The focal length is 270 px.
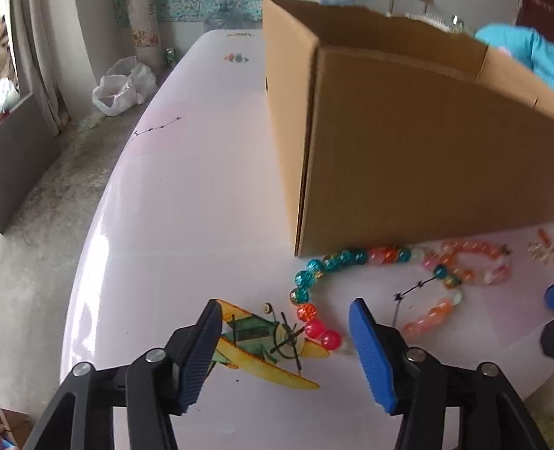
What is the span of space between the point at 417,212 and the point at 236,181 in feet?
0.397

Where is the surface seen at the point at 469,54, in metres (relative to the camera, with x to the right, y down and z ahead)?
(0.254, -0.237, 0.232)

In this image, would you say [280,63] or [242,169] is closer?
[280,63]

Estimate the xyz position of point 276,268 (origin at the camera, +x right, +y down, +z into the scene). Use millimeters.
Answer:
(0, 24, 146)

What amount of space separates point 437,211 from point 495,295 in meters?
0.079

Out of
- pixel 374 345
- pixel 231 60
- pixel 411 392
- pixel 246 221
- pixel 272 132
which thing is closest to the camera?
pixel 411 392

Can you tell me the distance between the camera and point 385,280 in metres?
0.140

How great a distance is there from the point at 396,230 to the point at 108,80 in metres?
1.594

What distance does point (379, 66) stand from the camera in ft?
0.225

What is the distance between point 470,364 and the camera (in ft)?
0.348

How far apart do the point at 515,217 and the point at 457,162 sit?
11.6cm

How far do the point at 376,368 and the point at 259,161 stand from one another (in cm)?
16.4

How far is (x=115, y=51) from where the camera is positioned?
122.3 centimetres

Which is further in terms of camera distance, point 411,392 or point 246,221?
point 246,221

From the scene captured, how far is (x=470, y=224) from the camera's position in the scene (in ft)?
0.477

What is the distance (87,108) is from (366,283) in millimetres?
1745

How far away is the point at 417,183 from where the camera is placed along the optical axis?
11.1 centimetres

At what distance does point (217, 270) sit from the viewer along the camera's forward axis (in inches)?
5.70

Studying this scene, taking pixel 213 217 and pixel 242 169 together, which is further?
pixel 242 169

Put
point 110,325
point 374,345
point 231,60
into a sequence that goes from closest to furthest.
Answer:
point 374,345
point 110,325
point 231,60

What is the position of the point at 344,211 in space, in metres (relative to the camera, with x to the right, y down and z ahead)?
(0.032, -0.007, 0.123)

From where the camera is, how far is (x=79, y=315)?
0.404 ft

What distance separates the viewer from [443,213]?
0.132m
